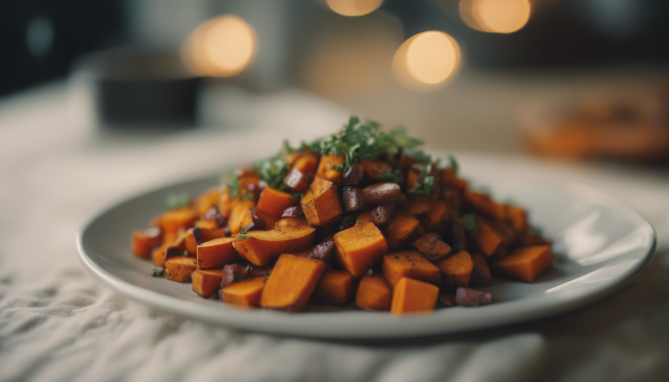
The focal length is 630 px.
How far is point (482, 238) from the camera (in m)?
0.315
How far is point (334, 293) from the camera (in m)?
0.270
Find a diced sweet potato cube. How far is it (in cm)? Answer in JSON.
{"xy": [274, 243], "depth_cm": 28.4}
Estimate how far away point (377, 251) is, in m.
0.277
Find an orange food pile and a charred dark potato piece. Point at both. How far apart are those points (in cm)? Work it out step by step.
Orange food pile: pixel (346, 232), depth ~ 28.4 cm
Charred dark potato piece: pixel (432, 246), depth ~ 28.8 cm
Offset across the image ~ 4.0 cm
Depth offset = 28.8 - 28.4 = 0.4 cm
Straight-line distance = sqrt(offset across the image**2 + depth offset**2) = sqrt(4.0**2 + 0.4**2) = 4.0 cm
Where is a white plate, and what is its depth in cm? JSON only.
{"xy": [563, 289], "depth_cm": 27.2}
